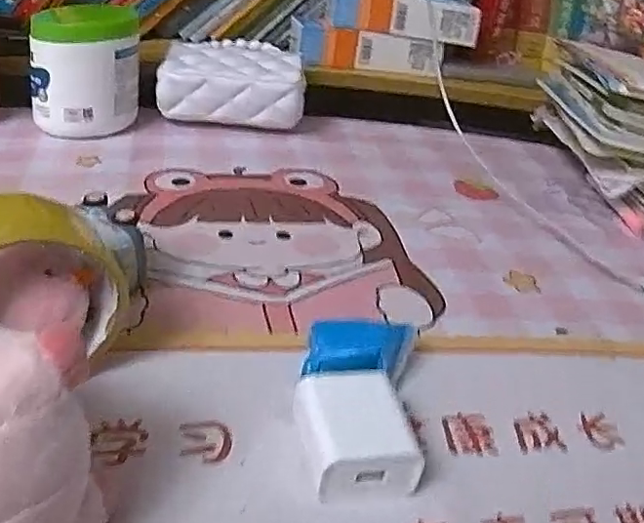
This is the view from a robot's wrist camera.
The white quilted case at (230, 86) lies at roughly 59.8 centimetres from the camera.
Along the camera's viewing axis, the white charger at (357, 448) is 27.9 centimetres out.
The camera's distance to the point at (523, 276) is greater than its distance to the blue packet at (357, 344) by 13.3 centimetres.
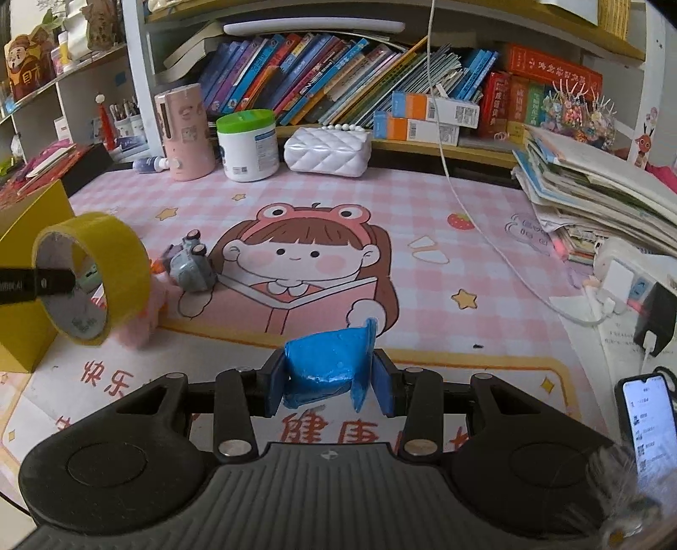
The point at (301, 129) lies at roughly 46.8 centimetres from the camera.
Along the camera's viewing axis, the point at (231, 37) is 46.7 centimetres out.
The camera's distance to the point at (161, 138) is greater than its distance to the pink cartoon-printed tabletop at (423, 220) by 16.4 centimetres.
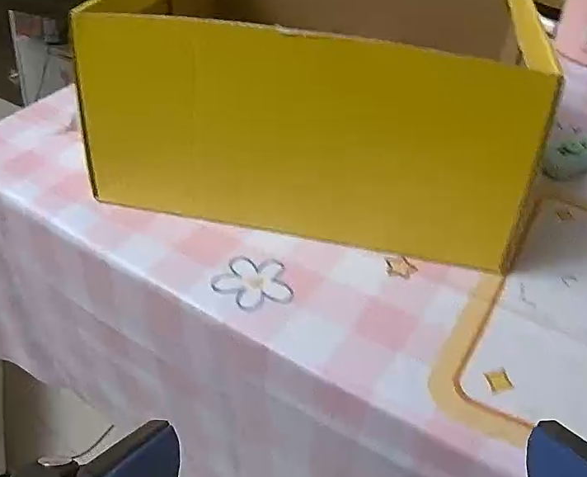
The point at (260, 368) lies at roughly 28.6 centimetres from the camera.
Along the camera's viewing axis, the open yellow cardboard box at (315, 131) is 29.3 centimetres out.
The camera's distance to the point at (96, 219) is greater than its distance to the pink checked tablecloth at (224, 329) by 5.6 centimetres.
